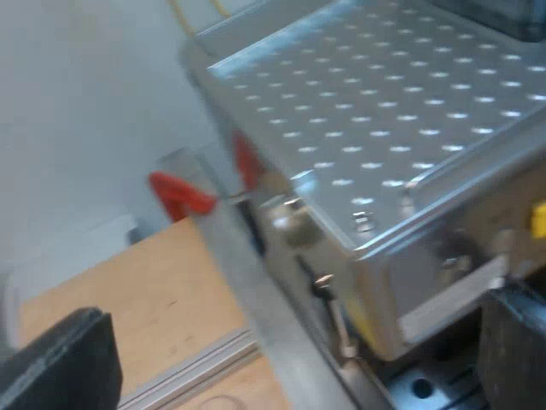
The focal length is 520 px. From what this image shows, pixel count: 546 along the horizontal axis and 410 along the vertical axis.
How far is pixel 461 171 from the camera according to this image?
9.43 inches

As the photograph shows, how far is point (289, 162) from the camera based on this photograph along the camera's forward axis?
284 millimetres

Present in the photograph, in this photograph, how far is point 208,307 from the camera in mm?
636

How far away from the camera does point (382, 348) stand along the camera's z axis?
11.23 inches

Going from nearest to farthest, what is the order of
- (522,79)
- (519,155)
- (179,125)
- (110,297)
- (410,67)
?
(519,155) → (522,79) → (410,67) → (110,297) → (179,125)

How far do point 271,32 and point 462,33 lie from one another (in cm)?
13.4

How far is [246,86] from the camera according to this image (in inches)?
13.59

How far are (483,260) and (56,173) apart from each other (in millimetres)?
731

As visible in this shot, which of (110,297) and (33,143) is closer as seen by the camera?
(110,297)

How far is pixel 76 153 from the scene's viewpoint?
82.4 cm

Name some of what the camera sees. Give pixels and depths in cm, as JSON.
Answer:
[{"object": "espresso machine", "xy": [409, 273], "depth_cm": 25.0}]

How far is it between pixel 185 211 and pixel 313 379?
34.8cm

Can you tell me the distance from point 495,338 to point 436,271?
0.152 m

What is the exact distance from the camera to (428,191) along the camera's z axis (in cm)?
23.8

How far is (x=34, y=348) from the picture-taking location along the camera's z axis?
9.5 centimetres

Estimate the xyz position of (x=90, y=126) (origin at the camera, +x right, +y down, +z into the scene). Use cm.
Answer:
(-29.5, -14.2, 80.9)

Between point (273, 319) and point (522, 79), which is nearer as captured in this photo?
point (522, 79)

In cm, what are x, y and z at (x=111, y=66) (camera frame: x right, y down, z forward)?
(-24.9, -22.4, 76.7)
